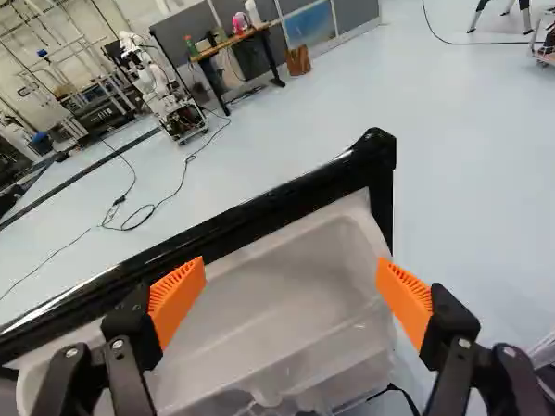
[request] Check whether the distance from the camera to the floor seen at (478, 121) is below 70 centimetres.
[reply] No
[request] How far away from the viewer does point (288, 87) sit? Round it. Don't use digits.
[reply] Three hundred four centimetres
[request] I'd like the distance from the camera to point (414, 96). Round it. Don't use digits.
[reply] One hundred eighty-one centimetres
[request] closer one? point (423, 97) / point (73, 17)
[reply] Point (423, 97)
